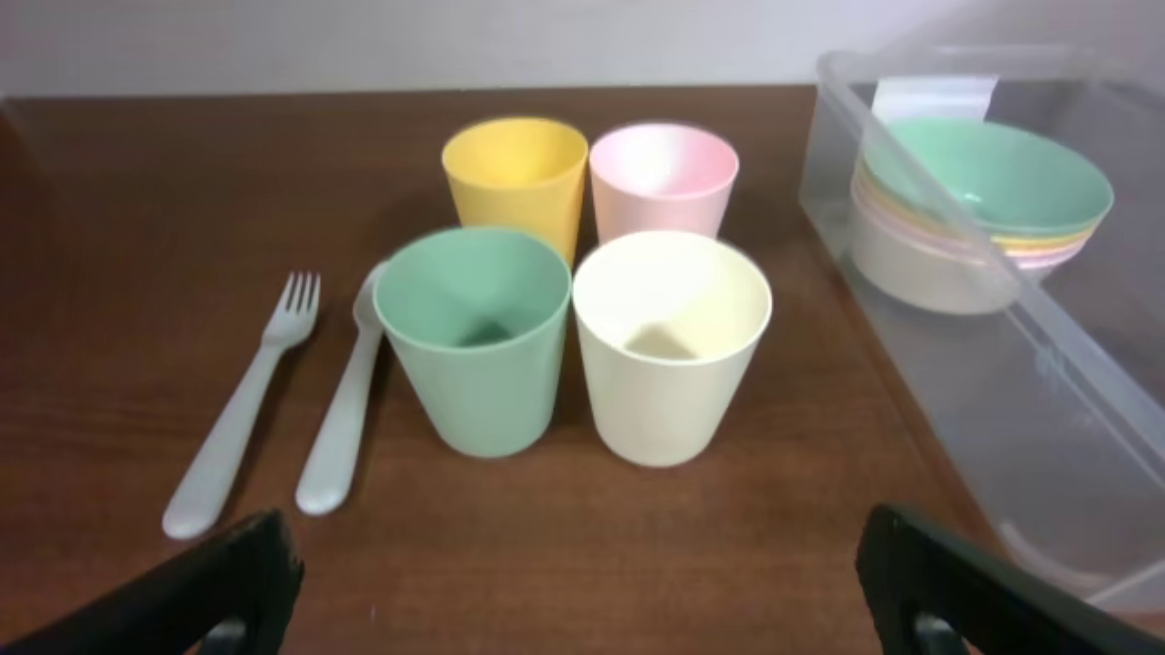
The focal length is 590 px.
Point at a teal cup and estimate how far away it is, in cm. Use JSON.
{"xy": [470, 293], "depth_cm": 27.9}
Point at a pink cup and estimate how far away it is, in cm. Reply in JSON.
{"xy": [665, 166], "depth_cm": 34.0}
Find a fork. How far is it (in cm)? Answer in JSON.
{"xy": [204, 488], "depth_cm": 25.4}
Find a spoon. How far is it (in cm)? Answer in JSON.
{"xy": [324, 481], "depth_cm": 25.7}
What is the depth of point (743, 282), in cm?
24.4
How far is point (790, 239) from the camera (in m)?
0.396
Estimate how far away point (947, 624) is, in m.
0.075
